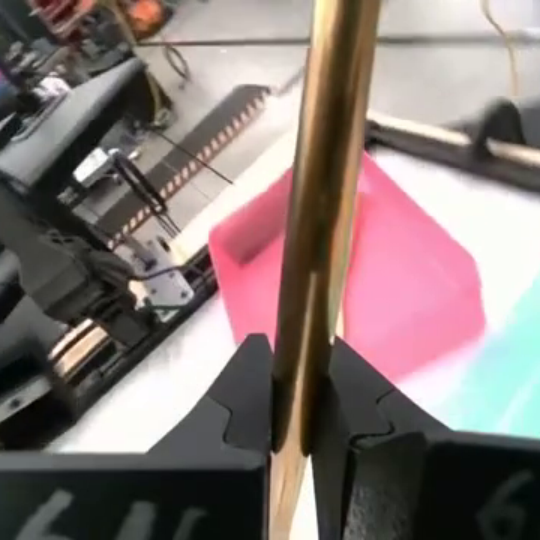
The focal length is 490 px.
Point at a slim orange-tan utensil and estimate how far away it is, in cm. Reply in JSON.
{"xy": [333, 180], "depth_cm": 6.8}
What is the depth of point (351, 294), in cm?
45.4
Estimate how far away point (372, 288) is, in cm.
44.4
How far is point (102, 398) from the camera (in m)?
0.574
